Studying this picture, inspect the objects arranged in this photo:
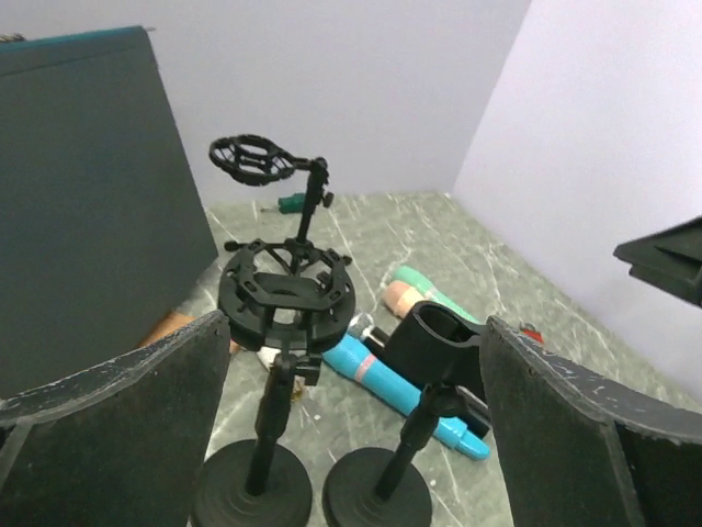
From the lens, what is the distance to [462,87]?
963mm

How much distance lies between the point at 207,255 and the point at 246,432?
24.9 cm

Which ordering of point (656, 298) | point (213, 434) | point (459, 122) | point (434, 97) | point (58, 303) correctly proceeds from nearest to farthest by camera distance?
1. point (58, 303)
2. point (213, 434)
3. point (656, 298)
4. point (434, 97)
5. point (459, 122)

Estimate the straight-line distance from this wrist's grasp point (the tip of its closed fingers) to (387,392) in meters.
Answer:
0.422

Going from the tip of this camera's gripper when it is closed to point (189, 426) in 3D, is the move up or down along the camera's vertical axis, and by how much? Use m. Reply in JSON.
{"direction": "down", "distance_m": 0.021}

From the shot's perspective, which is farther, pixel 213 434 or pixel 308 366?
pixel 213 434

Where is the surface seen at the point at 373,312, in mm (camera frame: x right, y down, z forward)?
(34, 72, 698)

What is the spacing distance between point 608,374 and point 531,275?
0.820 ft

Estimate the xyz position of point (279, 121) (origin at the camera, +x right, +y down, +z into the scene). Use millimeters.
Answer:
(-119, -238, 799)

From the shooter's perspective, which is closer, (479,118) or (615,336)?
(615,336)

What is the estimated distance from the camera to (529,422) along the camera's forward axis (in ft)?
0.329

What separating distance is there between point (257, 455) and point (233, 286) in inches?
5.68

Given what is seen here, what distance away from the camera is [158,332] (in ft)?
1.801

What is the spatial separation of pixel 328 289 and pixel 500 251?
67.8 centimetres

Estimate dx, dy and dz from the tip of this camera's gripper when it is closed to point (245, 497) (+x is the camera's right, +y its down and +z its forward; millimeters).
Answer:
(-94, 188, 269)

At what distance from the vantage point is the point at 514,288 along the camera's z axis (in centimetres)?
86.2

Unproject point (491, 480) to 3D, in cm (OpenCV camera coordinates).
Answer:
(15.7, 24.1, 51.6)

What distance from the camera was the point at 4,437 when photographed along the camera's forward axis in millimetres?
60

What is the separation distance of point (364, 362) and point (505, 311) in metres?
0.338

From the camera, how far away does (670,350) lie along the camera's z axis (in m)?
0.783

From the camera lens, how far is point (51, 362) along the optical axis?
0.408m

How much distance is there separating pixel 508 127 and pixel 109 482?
3.416ft

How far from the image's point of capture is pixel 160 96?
0.544m

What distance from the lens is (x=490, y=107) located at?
1027 millimetres

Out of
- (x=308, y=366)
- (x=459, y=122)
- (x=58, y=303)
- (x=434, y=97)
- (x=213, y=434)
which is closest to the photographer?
(x=308, y=366)

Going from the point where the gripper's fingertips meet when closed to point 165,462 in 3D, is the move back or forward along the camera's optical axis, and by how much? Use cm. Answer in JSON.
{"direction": "back", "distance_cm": 4.7}

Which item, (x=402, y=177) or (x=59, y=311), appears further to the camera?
(x=402, y=177)
